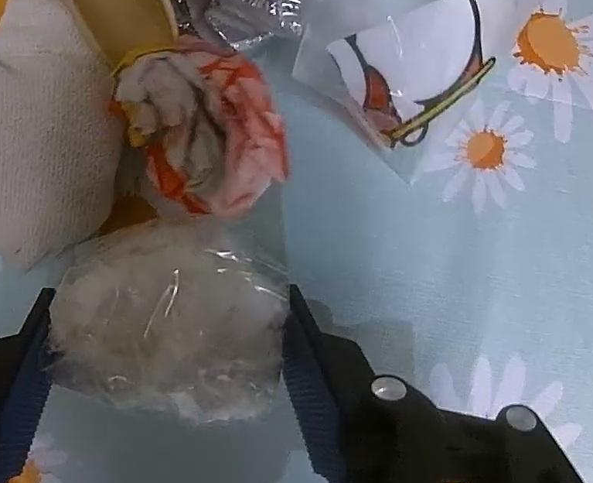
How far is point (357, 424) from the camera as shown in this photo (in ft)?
0.26

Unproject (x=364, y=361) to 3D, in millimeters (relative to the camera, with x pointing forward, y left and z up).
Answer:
(96, -15, -25)

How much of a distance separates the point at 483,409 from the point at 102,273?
0.359 feet

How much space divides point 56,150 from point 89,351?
63 millimetres

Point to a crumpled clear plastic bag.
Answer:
(163, 327)

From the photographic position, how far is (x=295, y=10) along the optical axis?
11.4 centimetres

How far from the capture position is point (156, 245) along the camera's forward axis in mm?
103

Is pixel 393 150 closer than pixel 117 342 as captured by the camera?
No

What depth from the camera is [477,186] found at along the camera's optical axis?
137mm

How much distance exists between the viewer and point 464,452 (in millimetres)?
78

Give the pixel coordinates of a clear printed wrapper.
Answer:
(410, 72)

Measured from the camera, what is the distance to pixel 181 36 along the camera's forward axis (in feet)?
0.41

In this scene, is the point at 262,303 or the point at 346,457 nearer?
the point at 346,457

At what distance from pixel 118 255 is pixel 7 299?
0.08 metres

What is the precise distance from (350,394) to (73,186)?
9.8 centimetres

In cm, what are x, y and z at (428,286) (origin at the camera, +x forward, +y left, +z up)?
(13.3, -3.8, -1.3)

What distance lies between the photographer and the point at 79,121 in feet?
0.41

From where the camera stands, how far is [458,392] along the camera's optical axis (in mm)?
126

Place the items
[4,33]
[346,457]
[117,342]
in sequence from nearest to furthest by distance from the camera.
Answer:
[346,457]
[117,342]
[4,33]
